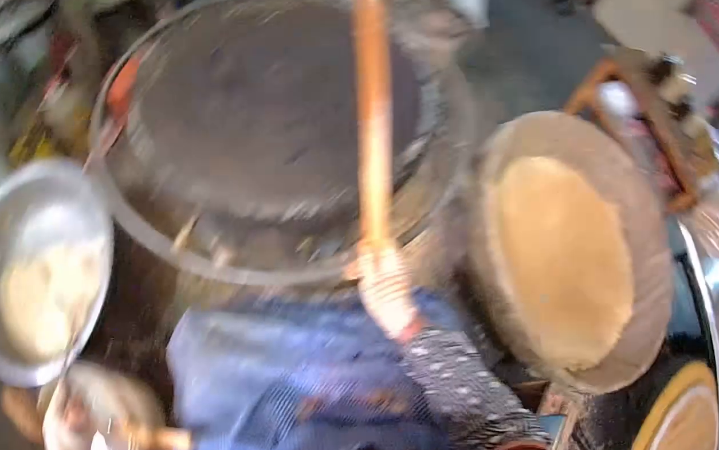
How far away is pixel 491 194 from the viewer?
27.13 inches

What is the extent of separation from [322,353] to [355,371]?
6.4cm

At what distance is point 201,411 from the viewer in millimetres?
442

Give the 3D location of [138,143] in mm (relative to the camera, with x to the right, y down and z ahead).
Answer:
(-396, -150, 535)

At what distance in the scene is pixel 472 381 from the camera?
0.388m

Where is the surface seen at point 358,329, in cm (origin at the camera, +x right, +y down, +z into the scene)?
(0.1, 19.2, 63.1)

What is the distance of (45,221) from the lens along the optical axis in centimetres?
61.4

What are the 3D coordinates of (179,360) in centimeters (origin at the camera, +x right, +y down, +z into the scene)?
(-29.7, 23.4, 50.8)

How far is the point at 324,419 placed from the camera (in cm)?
45.1

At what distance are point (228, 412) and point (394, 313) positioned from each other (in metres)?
0.283

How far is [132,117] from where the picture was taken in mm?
562

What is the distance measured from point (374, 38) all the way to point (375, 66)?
4.4 cm

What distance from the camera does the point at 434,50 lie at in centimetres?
122.5

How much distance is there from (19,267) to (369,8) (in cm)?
97.8

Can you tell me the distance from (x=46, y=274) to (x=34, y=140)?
0.613 metres

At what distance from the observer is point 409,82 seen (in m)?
0.730

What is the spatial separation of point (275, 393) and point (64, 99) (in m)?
1.204

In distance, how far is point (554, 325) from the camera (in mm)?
638
